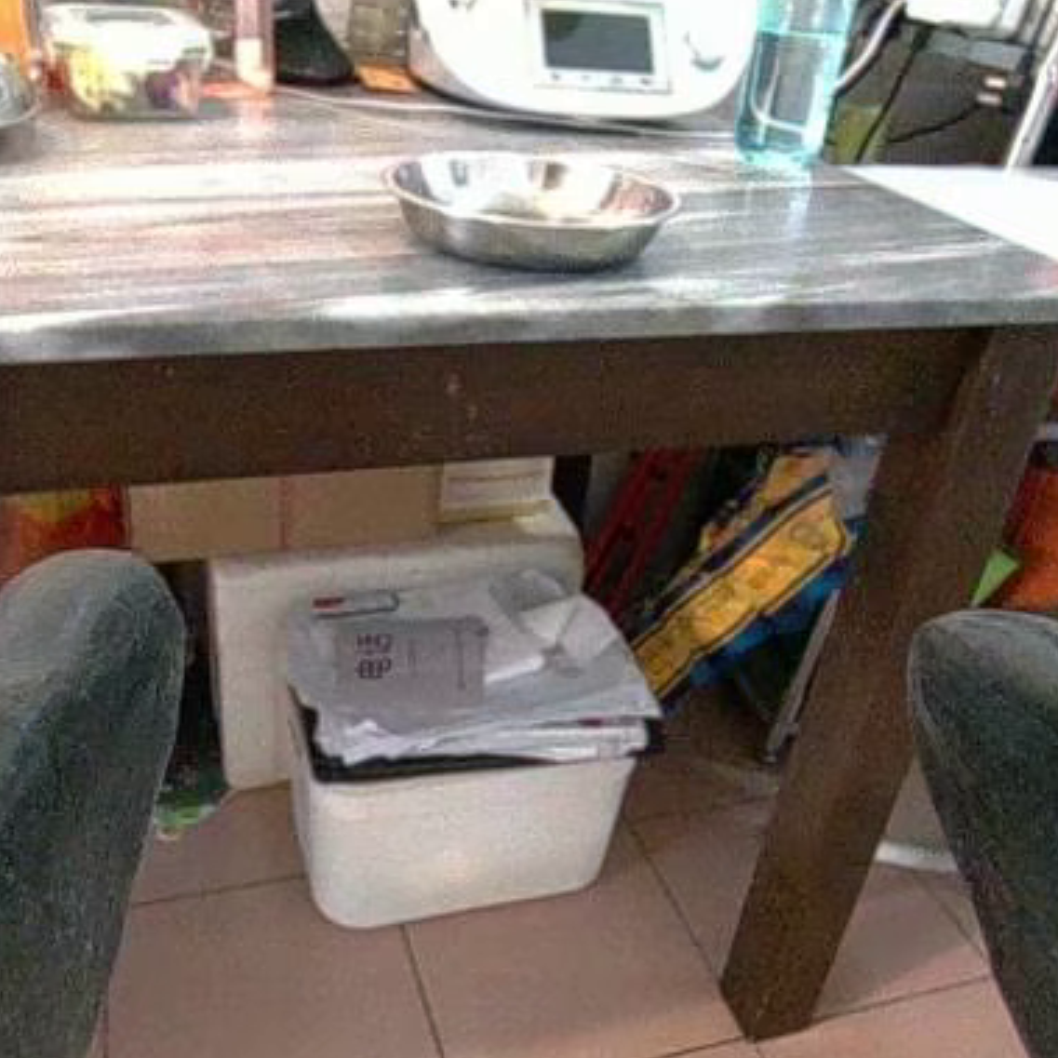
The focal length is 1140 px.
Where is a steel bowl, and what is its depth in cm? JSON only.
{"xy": [487, 230], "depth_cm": 54.5}
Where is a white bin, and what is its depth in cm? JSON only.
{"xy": [414, 847], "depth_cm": 104.9}
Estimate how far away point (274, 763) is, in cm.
120.7
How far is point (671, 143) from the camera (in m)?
0.884
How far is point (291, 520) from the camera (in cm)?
108.6
